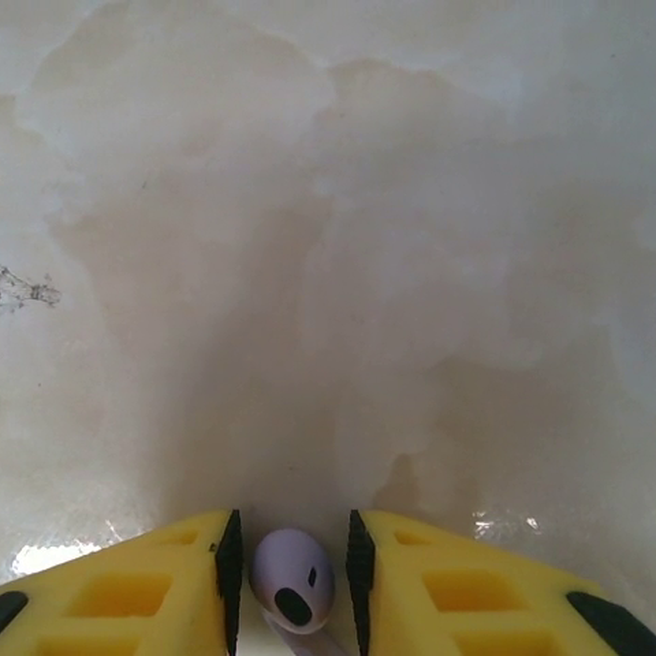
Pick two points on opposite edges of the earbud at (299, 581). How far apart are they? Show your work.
True size ≈ 1.3 cm
Edge pixels: (250, 581), (334, 581)
Size in pixels = 334 - 250 = 84 px
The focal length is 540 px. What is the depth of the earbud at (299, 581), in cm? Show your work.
Distance = focal length · true size / size in pixels = 540 · 1.3 / 84 = 8.4 cm
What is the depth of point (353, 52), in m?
0.08
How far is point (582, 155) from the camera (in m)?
0.08
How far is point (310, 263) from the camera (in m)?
0.09
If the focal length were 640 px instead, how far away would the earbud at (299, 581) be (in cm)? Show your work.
Distance = focal length · true size / size in pixels = 640 · 1.3 / 84 = 9.9 cm
